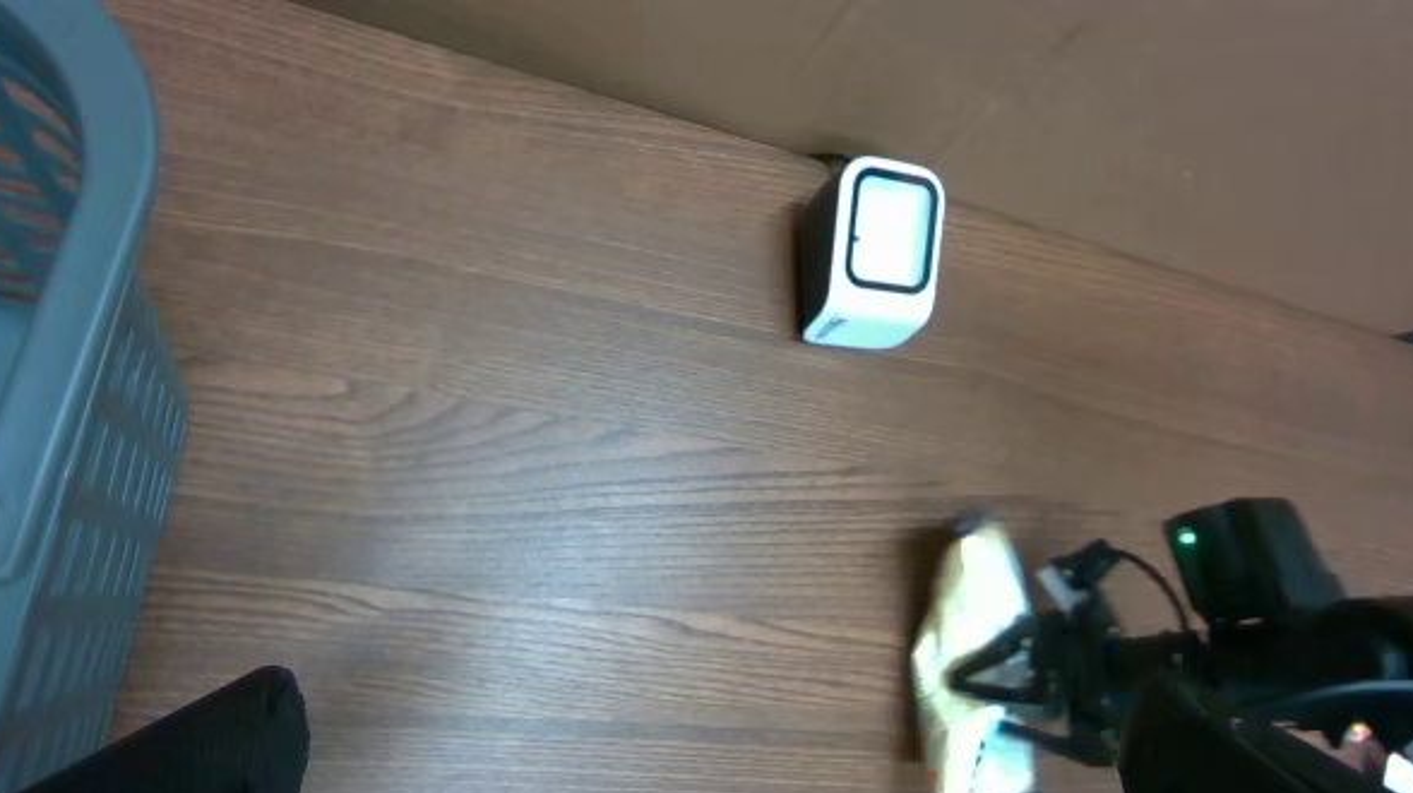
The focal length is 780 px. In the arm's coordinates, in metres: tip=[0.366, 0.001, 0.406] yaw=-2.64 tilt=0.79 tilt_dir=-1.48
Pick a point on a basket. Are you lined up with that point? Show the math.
Basket: at (54, 373)
Going straight down, the gripper lands at: (438, 647)
Gap right in the picture ≈ -0.119 m
Gap up in the picture ≈ 0.071 m
Picture right, in the arm's axes = (cos(yaw), sin(yaw)) = (cos(-2.64), sin(-2.64)) = (-0.877, -0.481)
Picture up, in the arm's axes = (-sin(yaw), cos(yaw)) = (0.481, -0.877)
Move = gap right × picture right + gap up × picture up = -0.119 × (-0.877, -0.481) + 0.071 × (0.481, -0.877) = (0.139, -0.005) m
Goal = tip + move = (0.366, 0.001) + (0.139, -0.005) = (0.505, -0.004) m
Length of the move = √(0.139² + (-0.005)²) = 0.139 m
Lined up (within 0.02 m)? 0.139 ≥ 0.02, so no
